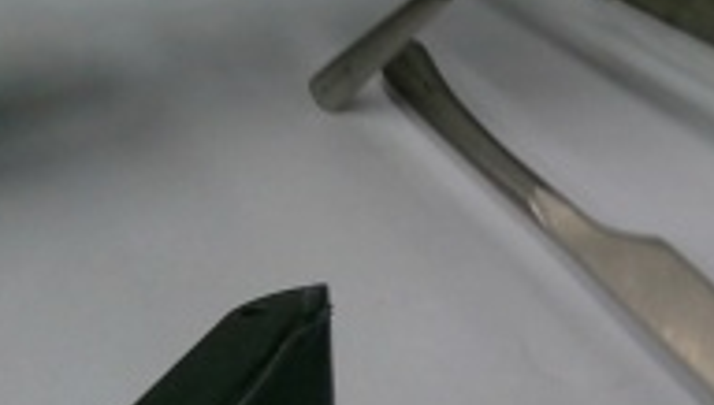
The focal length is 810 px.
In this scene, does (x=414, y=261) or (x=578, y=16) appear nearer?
(x=414, y=261)

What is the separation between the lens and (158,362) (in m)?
0.238

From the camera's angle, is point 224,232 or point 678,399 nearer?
point 678,399

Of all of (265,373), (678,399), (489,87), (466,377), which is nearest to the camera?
(265,373)

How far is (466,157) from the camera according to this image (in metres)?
0.247

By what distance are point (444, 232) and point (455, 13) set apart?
0.114 m

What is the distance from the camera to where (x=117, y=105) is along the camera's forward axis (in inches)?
13.75

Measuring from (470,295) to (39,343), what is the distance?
0.134 meters

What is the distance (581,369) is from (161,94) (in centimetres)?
21.8

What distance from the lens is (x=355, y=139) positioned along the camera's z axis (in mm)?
279

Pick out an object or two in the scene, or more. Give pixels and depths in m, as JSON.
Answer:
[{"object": "metal knife", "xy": [667, 291], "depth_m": 0.189}]

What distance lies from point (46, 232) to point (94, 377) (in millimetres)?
78

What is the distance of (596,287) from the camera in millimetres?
200

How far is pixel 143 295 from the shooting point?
0.261 meters

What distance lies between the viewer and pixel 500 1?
0.308 meters

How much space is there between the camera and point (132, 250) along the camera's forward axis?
27.9 cm

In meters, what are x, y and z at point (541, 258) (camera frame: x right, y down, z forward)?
(0.049, 0.015, 0.213)

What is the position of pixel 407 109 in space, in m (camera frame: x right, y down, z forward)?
(0.018, -0.031, 0.280)
